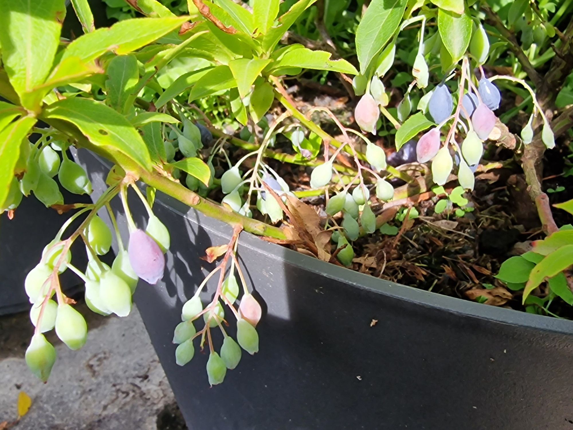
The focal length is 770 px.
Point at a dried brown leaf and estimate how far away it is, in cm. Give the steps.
Location: (490, 295)
Edge pixels: (465, 293), (512, 297)
Span in the image = sqrt((512 - 465)^2 + (297 - 293)^2) = 47 px
Actual span ≈ 2.1 cm
Depth = focal length * actual span / span in the image = 770 * 2.1 / 47 = 34.4 cm
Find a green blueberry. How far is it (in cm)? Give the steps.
Location: (40, 356)
Edge pixels: (37, 333), (43, 381)
Span in the image = sqrt((43 - 37)^2 + (381 - 333)^2) = 48 px
Actual span ≈ 1.7 cm
Depth = focal length * actual span / span in the image = 770 * 1.7 / 48 = 27.3 cm
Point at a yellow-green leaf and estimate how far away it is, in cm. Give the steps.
Location: (122, 37)
Edge pixels: (63, 51), (187, 19)
Span in the image = sqrt((187 - 63)^2 + (51 - 19)^2) = 128 px
Actual span ≈ 3.9 cm
Depth = focal length * actual span / span in the image = 770 * 3.9 / 128 = 23.5 cm
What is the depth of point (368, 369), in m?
0.30
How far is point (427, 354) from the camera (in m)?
0.28
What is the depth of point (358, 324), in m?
0.29
